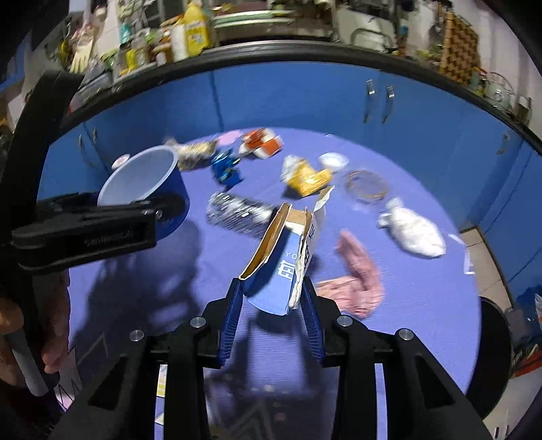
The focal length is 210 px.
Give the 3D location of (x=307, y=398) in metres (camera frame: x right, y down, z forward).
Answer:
(0.027, 0.122, 0.112)

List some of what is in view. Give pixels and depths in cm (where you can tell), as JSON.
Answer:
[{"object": "pink wrapper", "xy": [356, 281], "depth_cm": 15.3}, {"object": "white crumpled bag", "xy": [413, 230], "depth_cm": 18.0}, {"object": "yellow packet", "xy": [306, 176], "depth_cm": 24.3}, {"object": "orange-white wrapper", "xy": [262, 144], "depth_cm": 30.8}, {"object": "silver wrapper", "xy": [236, 211], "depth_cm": 20.5}, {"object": "clear lid", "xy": [367, 186]}]

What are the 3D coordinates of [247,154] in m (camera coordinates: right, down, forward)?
(-0.038, -0.121, 0.318)

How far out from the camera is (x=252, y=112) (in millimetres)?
395

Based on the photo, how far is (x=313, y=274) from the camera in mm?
182

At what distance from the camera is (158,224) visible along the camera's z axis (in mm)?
150

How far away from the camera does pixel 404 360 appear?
49mm

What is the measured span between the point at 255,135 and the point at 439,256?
0.999 ft

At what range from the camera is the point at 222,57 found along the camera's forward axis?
0.967 ft

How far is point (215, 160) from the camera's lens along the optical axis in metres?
0.268

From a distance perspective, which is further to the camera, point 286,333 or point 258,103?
point 258,103

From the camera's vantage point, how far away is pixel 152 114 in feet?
1.183

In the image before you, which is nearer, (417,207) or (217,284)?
(217,284)

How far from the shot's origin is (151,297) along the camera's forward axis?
170 millimetres

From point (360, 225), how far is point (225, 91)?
0.366 m

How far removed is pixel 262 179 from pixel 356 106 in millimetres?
315

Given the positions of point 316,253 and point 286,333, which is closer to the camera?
point 286,333

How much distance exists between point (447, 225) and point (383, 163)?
14.7cm
